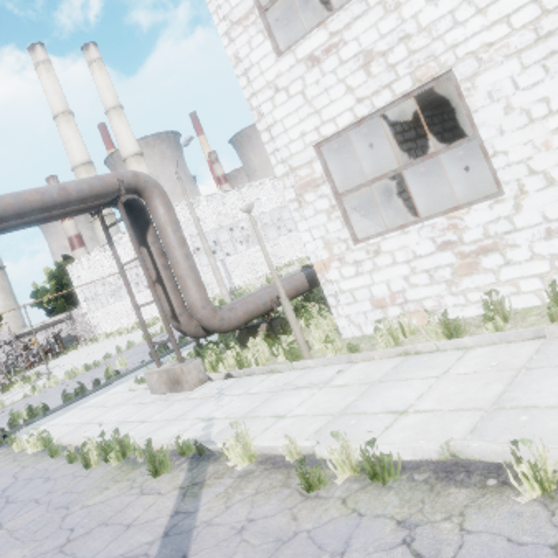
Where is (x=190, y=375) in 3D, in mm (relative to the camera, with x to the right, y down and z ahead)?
(-2090, 2166, 11958)

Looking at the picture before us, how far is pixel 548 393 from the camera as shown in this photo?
582 cm

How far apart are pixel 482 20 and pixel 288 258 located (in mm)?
38222

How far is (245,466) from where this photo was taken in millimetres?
6612

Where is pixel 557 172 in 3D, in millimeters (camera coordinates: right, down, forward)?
(3876, -1560, 8194)

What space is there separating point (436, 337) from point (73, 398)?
1237 cm

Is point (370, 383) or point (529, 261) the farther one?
point (529, 261)

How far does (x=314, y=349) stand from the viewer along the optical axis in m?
11.6

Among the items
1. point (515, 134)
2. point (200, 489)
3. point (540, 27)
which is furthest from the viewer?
point (515, 134)

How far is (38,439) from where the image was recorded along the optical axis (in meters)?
11.6

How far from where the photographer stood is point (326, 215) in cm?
1083

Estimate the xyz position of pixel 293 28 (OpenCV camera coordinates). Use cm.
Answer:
(25, -598, 1247)

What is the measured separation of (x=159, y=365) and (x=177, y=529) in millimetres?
7602

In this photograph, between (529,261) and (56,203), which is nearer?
(529,261)

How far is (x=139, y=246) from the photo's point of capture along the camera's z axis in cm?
1338

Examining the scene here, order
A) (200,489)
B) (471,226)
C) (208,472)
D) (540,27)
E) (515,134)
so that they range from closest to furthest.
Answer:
(200,489) → (208,472) → (540,27) → (515,134) → (471,226)

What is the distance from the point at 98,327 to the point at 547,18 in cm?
4800

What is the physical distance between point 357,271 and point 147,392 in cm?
658

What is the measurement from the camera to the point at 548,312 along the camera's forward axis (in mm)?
7861

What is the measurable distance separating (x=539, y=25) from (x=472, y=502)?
256 inches

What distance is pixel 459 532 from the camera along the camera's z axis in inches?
162

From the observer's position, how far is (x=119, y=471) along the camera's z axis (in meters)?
8.11

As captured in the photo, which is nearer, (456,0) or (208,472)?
(208,472)
